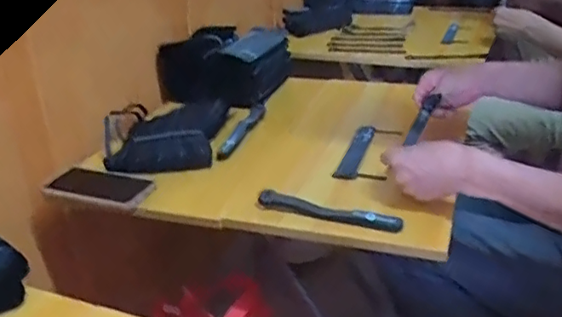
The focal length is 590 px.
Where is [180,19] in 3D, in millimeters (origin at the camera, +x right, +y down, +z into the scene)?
(-216, -301, 1267)

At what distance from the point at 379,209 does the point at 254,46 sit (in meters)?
0.48

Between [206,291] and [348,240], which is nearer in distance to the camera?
[348,240]

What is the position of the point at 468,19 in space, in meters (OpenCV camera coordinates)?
(0.501, -0.372, 1.565)

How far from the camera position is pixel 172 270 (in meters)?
1.00

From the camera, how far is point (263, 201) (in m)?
0.80

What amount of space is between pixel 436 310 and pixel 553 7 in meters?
0.93

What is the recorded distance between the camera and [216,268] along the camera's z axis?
1005 mm

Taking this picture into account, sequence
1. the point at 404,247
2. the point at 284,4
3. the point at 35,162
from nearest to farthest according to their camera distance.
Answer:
1. the point at 404,247
2. the point at 35,162
3. the point at 284,4

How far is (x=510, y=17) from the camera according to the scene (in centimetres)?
140.2

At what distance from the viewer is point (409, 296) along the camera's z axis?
0.89 meters

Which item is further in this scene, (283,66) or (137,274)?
(283,66)

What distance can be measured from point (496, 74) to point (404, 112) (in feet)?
0.83

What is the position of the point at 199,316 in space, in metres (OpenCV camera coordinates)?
(-0.131, 0.255, 0.948)

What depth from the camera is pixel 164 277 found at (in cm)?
100.4

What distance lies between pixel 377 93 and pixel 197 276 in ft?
1.82

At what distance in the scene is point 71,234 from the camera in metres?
0.98

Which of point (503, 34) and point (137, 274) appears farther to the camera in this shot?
point (503, 34)

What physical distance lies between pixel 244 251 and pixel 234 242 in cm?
2.4

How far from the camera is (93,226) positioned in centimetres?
98.5

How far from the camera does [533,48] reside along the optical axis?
1488mm

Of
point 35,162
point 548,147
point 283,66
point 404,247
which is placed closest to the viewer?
point 404,247

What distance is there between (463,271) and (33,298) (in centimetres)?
54.1
